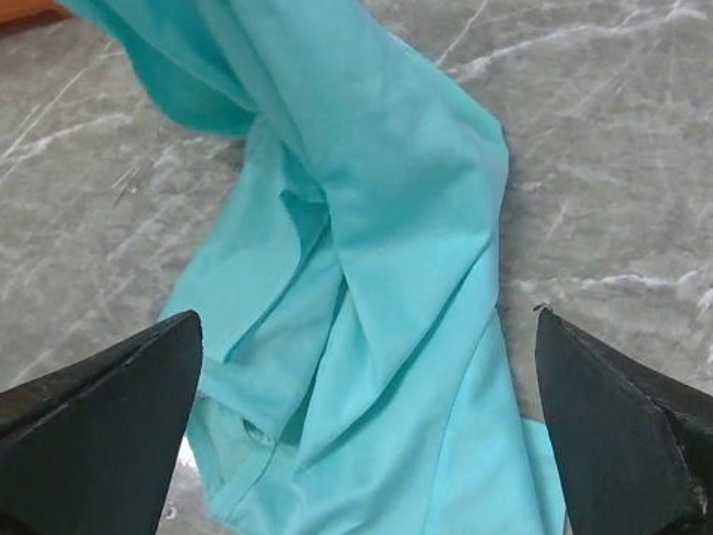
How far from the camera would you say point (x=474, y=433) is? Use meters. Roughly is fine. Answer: 0.33
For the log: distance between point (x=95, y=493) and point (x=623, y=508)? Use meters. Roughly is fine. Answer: 0.09
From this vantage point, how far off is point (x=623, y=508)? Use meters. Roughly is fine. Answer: 0.09
